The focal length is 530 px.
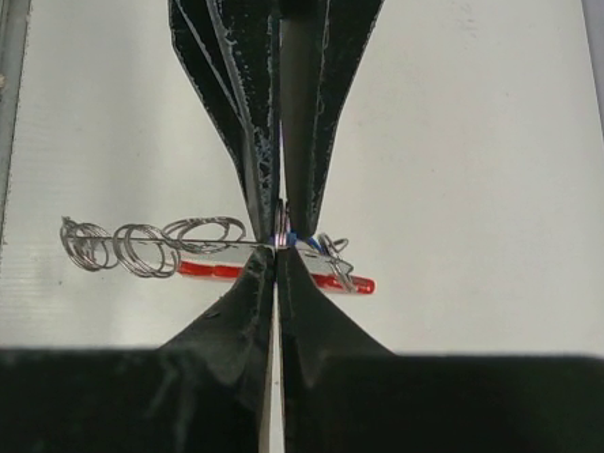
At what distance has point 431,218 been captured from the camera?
551 millimetres

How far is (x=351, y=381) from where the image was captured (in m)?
0.034

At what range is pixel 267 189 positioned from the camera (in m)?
0.149

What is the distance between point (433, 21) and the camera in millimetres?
604

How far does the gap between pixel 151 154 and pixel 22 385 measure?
1.345ft

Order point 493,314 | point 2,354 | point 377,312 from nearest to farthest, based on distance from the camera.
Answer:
1. point 2,354
2. point 377,312
3. point 493,314

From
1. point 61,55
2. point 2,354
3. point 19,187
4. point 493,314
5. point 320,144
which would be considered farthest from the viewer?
point 493,314

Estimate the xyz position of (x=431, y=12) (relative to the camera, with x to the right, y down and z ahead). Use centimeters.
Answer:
(15.1, -24.8, 60.5)

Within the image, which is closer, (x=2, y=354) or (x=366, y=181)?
(x=2, y=354)

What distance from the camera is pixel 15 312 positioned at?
36.0 cm

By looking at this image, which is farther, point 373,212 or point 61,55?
point 373,212

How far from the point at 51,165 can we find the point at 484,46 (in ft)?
1.681

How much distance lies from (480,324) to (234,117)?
1.524 ft

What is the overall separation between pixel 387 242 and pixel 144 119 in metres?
0.253

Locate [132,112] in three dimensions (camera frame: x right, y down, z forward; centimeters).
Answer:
(-13.8, -9.3, 42.1)

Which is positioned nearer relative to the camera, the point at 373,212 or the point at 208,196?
the point at 208,196

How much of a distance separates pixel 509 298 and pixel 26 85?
0.510 meters

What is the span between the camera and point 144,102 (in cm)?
42.7

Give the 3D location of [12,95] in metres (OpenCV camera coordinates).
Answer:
(-0.217, -0.098, 0.381)

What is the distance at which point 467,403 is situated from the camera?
33 millimetres

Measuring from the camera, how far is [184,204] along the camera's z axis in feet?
1.409

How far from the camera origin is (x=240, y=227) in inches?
17.63

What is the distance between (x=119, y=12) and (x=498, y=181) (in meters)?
0.437
